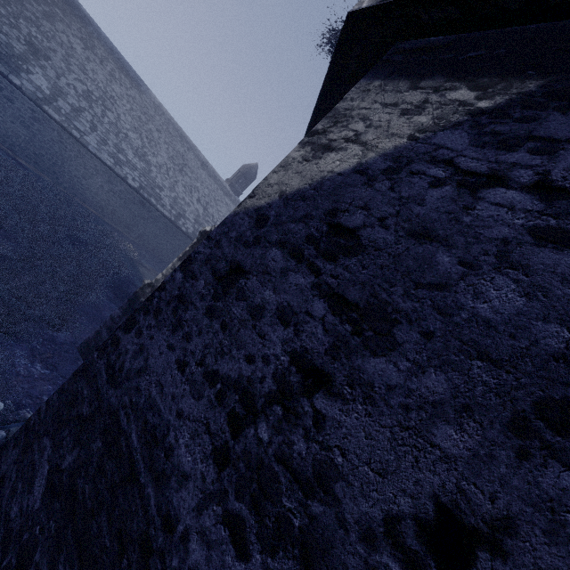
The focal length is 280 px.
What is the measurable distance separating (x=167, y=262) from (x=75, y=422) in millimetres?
22087

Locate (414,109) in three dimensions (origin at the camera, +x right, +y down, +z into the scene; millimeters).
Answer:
(1231, -1671, 2707)

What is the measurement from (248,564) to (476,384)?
1489 mm

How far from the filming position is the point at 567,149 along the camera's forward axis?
1794mm

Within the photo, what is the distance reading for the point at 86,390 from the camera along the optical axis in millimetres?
2924

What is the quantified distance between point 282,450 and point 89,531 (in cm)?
164

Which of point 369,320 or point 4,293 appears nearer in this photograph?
point 369,320

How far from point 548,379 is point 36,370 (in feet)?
23.6

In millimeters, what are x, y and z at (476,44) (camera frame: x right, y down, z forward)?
(1856, -2330, 2756)

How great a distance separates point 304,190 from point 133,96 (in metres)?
24.8

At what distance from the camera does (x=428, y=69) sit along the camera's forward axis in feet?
9.57

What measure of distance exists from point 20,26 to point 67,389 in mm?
22172

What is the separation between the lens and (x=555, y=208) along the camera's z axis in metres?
1.65

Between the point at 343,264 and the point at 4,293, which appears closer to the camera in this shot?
the point at 343,264

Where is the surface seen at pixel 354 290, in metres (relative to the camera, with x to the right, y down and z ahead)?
(0.49, 0.04, 2.01)

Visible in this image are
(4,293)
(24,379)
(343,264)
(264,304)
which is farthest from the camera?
(4,293)

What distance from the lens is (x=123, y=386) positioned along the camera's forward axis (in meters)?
2.68

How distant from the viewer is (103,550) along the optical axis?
6.31ft

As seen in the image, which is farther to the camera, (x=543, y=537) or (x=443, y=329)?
(x=443, y=329)

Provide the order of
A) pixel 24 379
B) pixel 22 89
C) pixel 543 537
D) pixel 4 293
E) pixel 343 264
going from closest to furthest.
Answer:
pixel 543 537
pixel 343 264
pixel 24 379
pixel 4 293
pixel 22 89

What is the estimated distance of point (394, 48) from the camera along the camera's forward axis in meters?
3.46

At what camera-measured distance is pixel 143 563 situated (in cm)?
175

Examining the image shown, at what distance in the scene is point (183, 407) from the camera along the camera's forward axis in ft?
7.25
